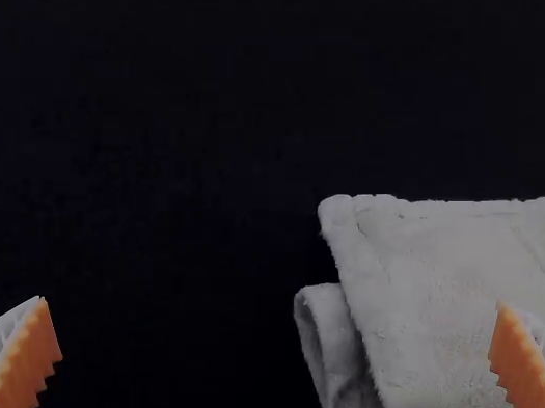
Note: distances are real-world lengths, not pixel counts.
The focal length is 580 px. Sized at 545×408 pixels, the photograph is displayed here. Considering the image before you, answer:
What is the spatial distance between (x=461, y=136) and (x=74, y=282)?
177 millimetres

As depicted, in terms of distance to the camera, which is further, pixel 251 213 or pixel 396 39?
pixel 396 39

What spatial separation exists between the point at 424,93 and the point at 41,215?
0.18 m

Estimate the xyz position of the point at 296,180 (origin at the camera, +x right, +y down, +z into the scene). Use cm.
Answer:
(0.9, -0.9, 22.4)

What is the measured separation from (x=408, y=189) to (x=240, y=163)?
0.226ft

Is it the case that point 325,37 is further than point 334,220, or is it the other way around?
point 325,37

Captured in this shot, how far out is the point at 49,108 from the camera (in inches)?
8.96

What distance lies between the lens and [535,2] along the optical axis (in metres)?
0.34

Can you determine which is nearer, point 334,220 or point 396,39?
point 334,220

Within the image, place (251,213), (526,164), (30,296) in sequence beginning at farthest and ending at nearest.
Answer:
1. (526,164)
2. (251,213)
3. (30,296)

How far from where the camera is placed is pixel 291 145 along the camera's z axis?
23.3 cm

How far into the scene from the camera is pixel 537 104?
0.895 ft

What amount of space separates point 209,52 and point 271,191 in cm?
8.0

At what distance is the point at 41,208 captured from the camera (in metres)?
0.20

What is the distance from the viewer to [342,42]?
27.3cm

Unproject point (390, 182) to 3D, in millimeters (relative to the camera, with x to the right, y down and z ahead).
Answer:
(48, -9, 230)

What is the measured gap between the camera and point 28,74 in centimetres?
23.7

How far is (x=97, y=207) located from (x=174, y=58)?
0.08m

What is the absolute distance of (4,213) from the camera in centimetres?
19.8

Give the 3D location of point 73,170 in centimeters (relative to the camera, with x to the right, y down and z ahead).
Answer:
(-7.8, -1.3, 21.3)

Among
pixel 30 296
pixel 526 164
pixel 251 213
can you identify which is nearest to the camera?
pixel 30 296

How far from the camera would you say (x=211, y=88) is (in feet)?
0.80

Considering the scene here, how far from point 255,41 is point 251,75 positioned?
0.02m
